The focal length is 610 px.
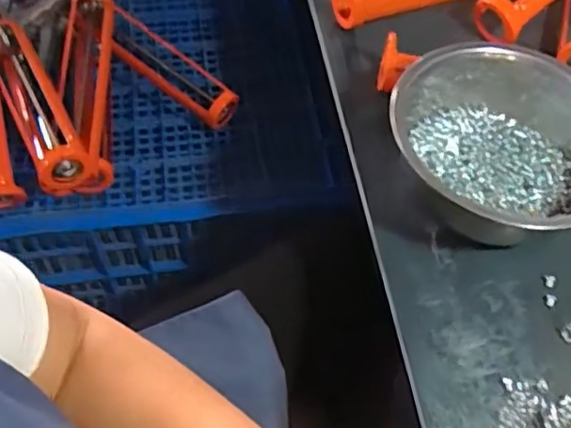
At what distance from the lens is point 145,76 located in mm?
858

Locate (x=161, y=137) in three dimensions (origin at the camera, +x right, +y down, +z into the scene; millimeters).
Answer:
(-165, -101, 822)

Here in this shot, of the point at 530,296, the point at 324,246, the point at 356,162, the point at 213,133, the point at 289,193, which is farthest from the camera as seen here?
the point at 213,133

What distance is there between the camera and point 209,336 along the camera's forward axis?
1.753 feet

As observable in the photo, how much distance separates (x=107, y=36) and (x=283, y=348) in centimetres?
48.7

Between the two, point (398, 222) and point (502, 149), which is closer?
point (398, 222)

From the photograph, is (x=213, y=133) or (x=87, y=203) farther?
(x=213, y=133)

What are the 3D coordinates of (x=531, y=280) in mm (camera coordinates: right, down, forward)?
(196, 53, 487)

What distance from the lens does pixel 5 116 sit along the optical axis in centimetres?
77.6

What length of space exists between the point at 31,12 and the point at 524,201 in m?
0.678

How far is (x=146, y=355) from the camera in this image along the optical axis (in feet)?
1.278

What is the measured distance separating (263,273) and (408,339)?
8.30 inches

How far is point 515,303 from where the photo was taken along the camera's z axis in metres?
0.478

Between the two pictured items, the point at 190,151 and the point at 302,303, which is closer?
the point at 302,303

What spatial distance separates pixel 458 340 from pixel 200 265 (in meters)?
0.465

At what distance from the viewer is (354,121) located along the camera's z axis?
58.9cm

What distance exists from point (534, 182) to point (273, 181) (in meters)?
0.328

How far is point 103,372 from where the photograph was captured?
369mm

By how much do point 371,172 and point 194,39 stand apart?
49.4 centimetres

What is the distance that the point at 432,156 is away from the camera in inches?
20.90

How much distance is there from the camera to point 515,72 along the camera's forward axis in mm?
547

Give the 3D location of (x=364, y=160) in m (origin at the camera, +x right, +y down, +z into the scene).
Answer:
(0.070, -0.048, 0.547)

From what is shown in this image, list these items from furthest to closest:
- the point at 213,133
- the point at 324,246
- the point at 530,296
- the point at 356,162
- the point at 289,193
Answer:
the point at 213,133 > the point at 289,193 > the point at 324,246 > the point at 356,162 > the point at 530,296
